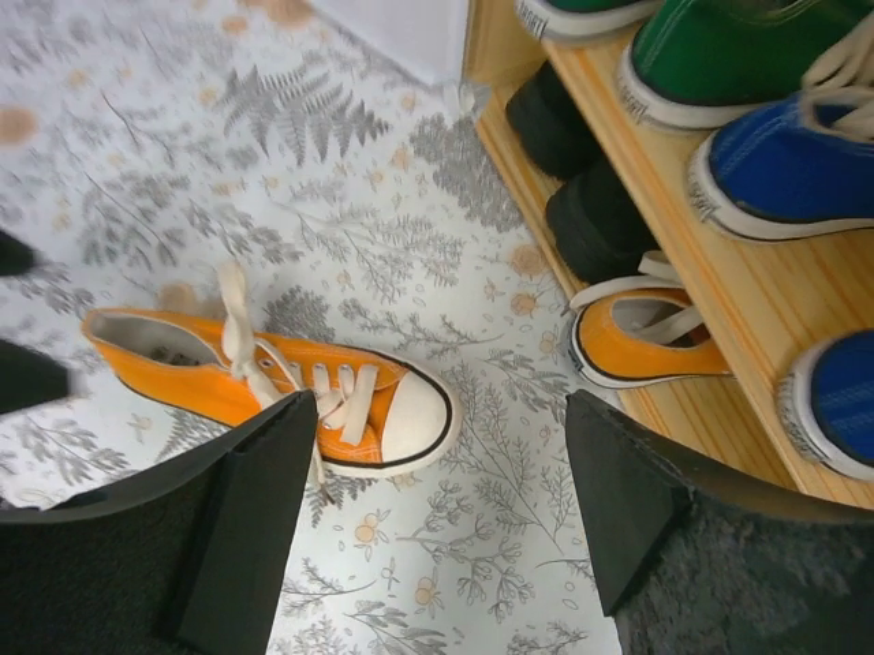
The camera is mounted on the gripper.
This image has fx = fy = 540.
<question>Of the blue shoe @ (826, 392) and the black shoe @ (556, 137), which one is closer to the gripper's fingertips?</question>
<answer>The blue shoe.</answer>
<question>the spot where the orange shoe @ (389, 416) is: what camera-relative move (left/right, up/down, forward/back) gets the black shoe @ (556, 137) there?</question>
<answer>Left 121 mm, down 204 mm and back 51 mm.</answer>
